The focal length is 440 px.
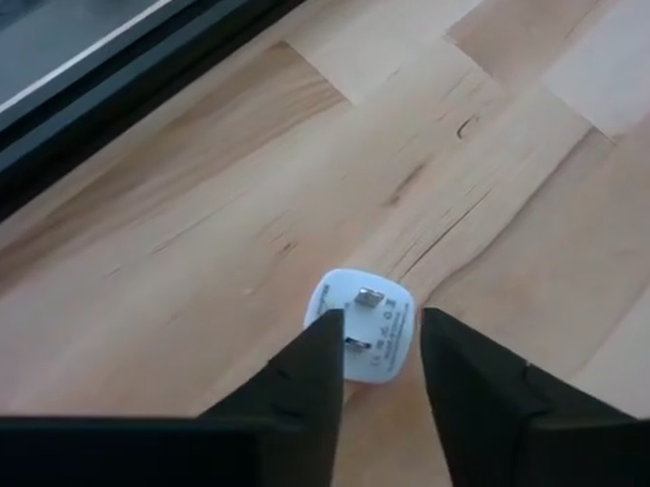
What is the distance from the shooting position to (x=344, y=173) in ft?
0.56

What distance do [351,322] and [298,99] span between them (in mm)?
104

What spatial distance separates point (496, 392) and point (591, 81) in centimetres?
17.9

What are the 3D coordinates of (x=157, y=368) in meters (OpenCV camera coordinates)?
(-0.056, 0.042, 0.149)

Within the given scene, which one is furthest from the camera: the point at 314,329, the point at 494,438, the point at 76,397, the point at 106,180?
the point at 106,180

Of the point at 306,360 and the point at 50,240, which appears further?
the point at 50,240

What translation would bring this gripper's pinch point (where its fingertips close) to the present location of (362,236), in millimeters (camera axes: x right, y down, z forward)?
(-1, -23, 55)

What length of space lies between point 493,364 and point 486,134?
12.9cm

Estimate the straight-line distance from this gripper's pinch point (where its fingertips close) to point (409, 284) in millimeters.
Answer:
53

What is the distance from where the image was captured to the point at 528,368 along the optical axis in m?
0.07

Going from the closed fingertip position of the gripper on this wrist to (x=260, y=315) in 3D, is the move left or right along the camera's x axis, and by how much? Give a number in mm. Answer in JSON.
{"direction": "left", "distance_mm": 38}

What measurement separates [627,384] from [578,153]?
0.09m

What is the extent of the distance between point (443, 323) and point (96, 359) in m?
0.12

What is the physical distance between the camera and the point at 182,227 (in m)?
0.16

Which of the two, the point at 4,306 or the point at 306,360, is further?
the point at 4,306

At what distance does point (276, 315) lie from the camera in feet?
0.51

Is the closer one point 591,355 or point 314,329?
point 314,329

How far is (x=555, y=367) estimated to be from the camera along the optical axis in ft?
0.50

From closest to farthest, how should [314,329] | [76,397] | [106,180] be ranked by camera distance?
[314,329]
[76,397]
[106,180]

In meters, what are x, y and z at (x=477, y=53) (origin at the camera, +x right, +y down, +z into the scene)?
(0.067, -0.083, 0.188)

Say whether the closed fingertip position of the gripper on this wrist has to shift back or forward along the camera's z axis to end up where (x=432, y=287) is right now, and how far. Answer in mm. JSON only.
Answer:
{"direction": "forward", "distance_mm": 50}

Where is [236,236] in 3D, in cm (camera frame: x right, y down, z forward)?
(-3.2, -0.3, 16.3)

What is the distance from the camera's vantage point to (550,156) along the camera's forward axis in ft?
0.57

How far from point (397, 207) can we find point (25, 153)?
5.18 inches

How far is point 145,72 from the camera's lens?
0.16m

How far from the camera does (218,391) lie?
0.483ft

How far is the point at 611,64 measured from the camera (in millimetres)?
188
